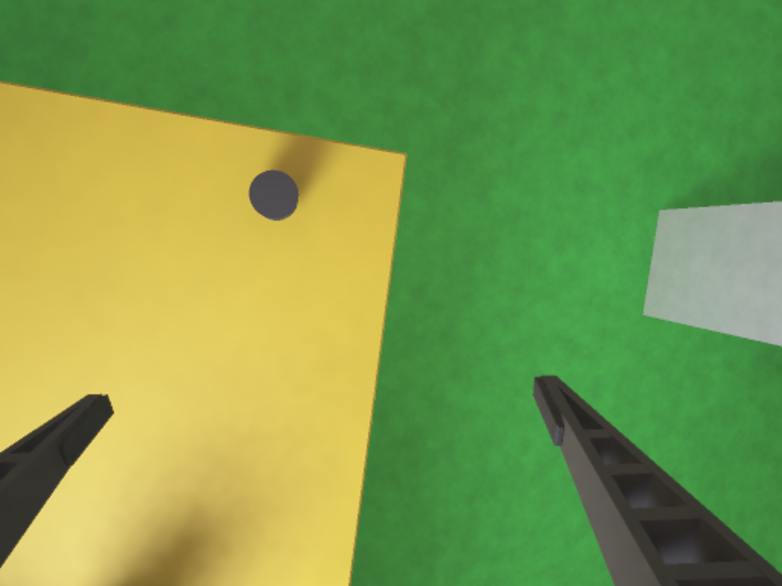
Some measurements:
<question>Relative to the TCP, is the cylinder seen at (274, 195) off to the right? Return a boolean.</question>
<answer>false</answer>
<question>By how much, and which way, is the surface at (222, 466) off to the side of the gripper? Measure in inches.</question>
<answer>4.5 in to the left</answer>
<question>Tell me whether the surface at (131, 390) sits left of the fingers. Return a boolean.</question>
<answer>true</answer>
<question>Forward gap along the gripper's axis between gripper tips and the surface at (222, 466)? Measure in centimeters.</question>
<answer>18.5 cm</answer>
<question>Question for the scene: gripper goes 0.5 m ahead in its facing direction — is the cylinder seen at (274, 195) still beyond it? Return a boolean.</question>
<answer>false</answer>
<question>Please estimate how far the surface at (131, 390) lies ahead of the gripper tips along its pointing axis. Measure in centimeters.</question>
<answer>19.5 cm</answer>
